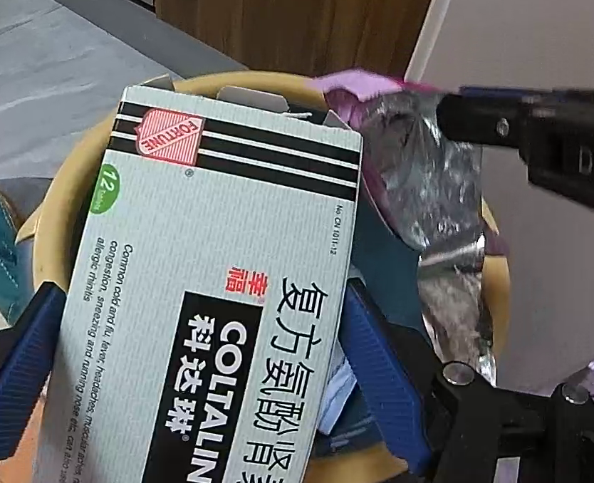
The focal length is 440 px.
Please tell me the depth of the surface at (395, 162) as seen from the camera.
[A] 6.0 in
[B] 11.8 in
[C] 23.1 in
[D] 45.3 in
Answer: A
Can you tell how far the surface at (410, 419) is from the camera?
[A] 5.3 in
[B] 3.1 in
Answer: B
what is distance of the surface at (52, 365) to the camera
[A] 2.1 in
[B] 3.7 in
Answer: B
How long would a straight line from the surface at (137, 356) to the surface at (395, 162) be?
[A] 6.6 in
[B] 16.5 in
[C] 10.4 in
[D] 4.2 in
Answer: D
Does the camera see the surface at (323, 261) from a shorter distance than the surface at (9, 131)?
[A] Yes
[B] No
Answer: A
